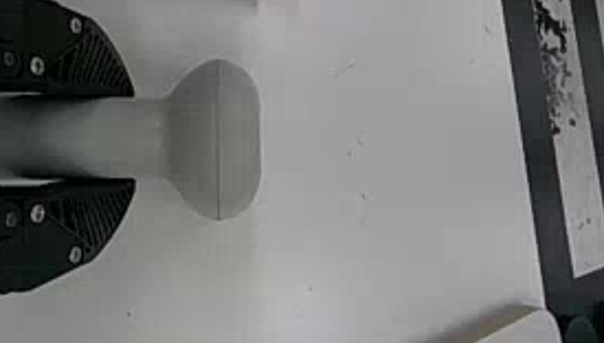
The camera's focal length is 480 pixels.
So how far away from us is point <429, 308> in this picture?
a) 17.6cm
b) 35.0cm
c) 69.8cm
b)
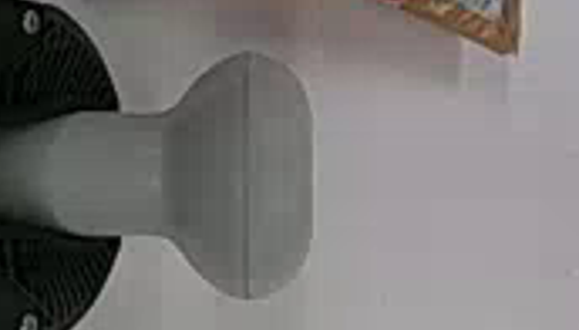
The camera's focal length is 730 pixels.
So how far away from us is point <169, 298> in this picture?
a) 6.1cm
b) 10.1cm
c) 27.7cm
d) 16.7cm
c)
